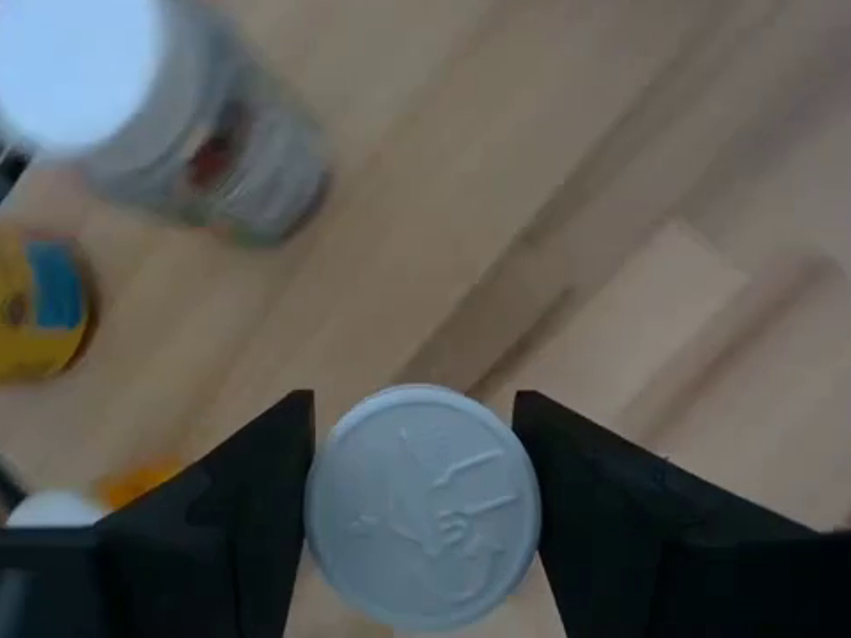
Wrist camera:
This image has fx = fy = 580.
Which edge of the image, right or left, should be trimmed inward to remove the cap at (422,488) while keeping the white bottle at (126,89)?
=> right
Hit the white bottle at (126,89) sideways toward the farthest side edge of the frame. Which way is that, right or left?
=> right
